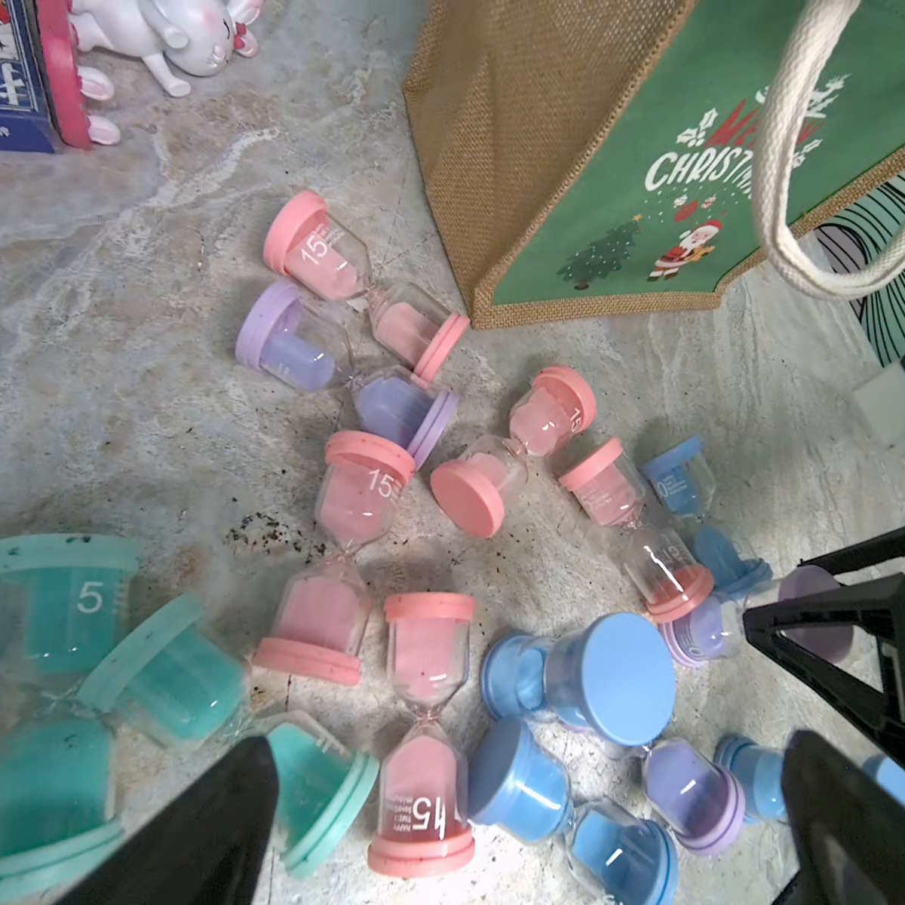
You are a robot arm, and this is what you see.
**to point at the canvas bag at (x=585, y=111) how must the gripper move in left right and up down
A. 1.0 in to the right; 4.6 in up B. 1.0 in to the right; 4.6 in down C. 1.0 in to the left; 4.6 in up D. 1.0 in to the left; 4.6 in down**
A

**How far should I advance the hand so its fingertips are level with the canvas bag?
A. 8.0 in B. 4.0 in C. 15.8 in D. 31.4 in**
A

